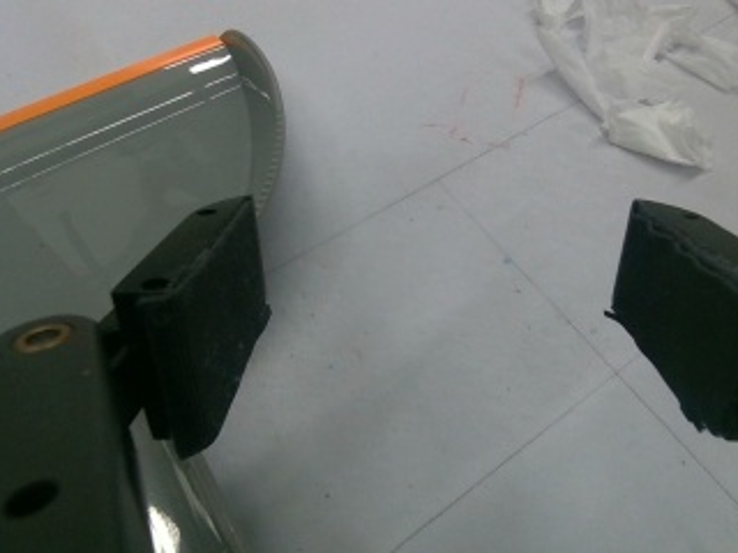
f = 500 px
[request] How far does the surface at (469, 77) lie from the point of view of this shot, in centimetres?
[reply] The depth is 21.6 centimetres.
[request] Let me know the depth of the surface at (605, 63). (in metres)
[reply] The surface at (605, 63) sits about 0.210 metres away.
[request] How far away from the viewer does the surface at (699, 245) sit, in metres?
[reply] Maybe 0.079 metres.
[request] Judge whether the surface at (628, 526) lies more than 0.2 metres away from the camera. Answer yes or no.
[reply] No
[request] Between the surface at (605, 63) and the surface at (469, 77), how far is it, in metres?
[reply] ~0.060 metres
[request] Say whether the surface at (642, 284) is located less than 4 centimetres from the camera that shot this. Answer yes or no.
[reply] No
